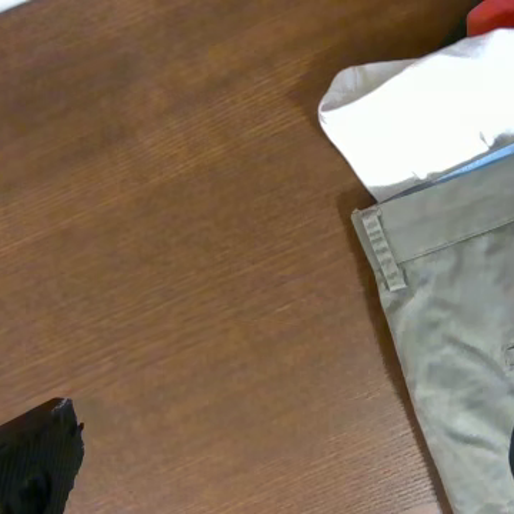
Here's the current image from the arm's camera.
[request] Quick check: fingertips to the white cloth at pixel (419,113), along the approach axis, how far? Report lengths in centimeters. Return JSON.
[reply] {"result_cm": 20.7}
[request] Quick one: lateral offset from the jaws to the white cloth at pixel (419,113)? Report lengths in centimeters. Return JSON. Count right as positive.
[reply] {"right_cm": 7.0}
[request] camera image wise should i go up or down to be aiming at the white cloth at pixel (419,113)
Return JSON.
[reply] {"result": "up"}
